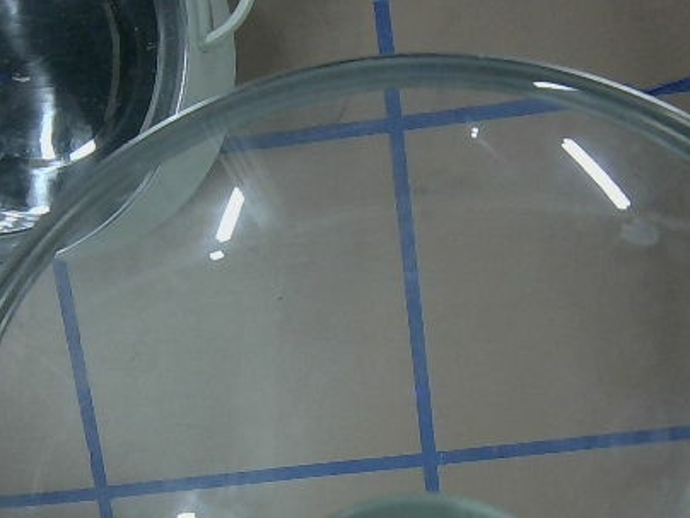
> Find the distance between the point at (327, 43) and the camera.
52.4 centimetres
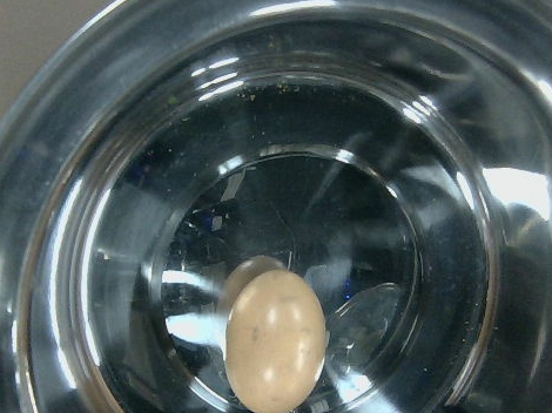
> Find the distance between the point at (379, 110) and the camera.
24.3 centimetres
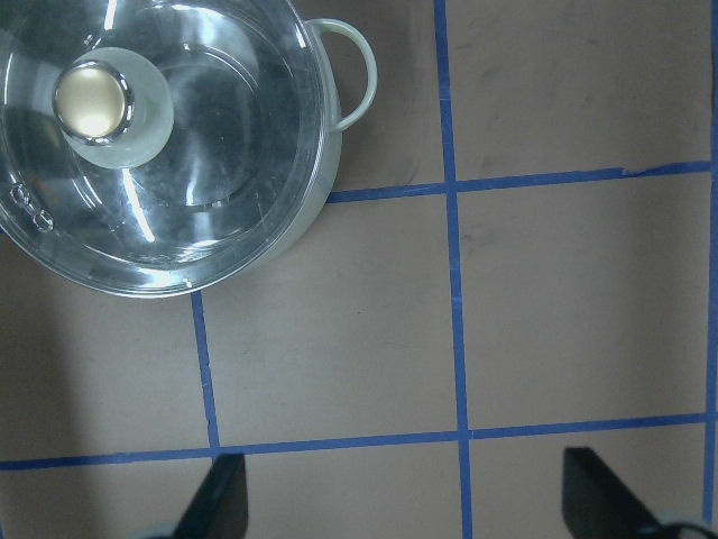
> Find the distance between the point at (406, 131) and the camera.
46.0 centimetres
